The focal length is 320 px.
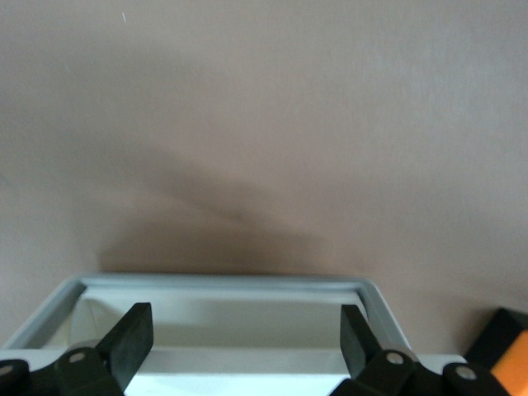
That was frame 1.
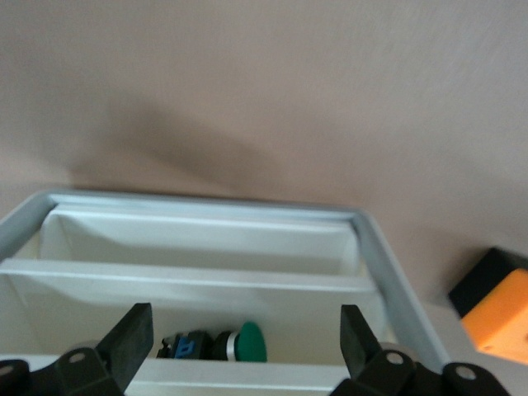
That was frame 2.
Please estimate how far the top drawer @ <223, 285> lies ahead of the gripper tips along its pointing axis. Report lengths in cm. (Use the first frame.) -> Around 12.4cm to go.
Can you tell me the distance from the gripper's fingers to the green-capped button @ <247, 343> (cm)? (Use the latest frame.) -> About 7.1cm.
